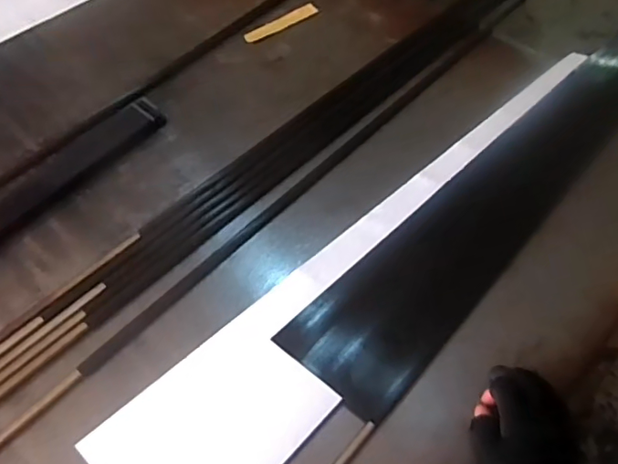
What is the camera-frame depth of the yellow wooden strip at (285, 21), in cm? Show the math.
Edges: (245, 42), (316, 6)
True size across the view ≈ 13.8 cm
Apparent size = √((316 − 245)² + (42 − 6)²) = 80 px
Focal length ≈ 530 px
Depth = focal length × true size ÷ apparent size = 530 × 13.8 ÷ 80 = 91.4 cm
